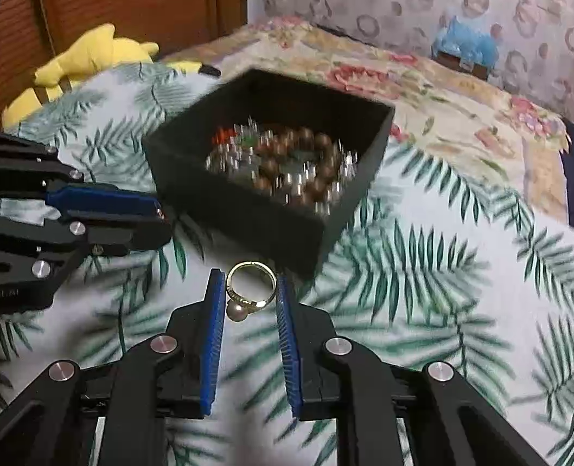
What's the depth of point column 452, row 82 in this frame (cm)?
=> Roughly 104.2 centimeters from the viewpoint.
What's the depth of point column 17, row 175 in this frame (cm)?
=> Roughly 12.2 centimeters from the viewpoint.
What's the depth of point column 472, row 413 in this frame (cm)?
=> Roughly 5.9 centimeters from the viewpoint.
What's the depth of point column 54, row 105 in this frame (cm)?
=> Roughly 33.3 centimeters from the viewpoint.
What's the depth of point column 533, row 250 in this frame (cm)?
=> Roughly 21.3 centimeters from the viewpoint.
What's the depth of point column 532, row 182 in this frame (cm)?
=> Roughly 71.1 centimeters from the viewpoint.
